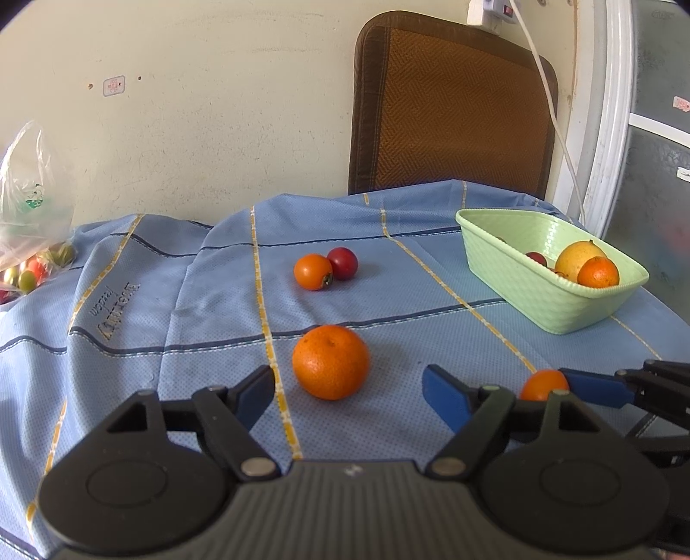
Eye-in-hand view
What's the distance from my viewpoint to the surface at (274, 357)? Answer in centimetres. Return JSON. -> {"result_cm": 18.5}
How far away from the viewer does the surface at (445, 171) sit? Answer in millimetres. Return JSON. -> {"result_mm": 429}
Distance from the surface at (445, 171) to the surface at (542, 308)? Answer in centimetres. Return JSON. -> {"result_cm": 28.7}
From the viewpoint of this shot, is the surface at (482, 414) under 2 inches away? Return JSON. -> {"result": false}
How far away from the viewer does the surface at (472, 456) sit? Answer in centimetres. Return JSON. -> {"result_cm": 6.0}
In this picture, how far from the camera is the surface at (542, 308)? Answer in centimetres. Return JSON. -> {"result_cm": 21.5}
